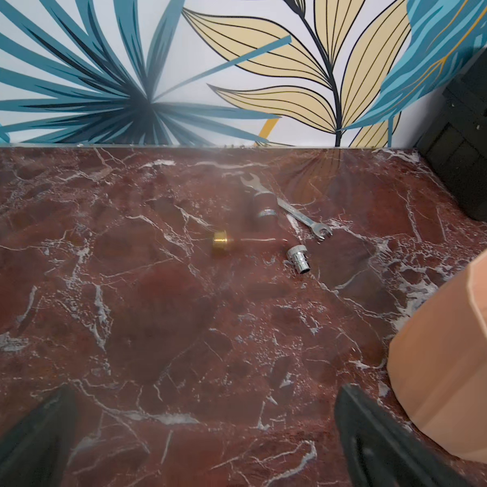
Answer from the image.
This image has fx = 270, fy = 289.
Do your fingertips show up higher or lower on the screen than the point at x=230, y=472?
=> In the frame, the fingertips appear higher than the point at x=230, y=472.
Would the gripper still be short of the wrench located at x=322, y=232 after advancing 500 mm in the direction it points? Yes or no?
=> No.
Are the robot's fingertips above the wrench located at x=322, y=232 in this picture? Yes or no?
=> No.
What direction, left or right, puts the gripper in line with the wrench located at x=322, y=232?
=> Confirmed: right.
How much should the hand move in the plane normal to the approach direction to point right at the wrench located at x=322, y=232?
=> Shift 161 mm right and 67 mm down.
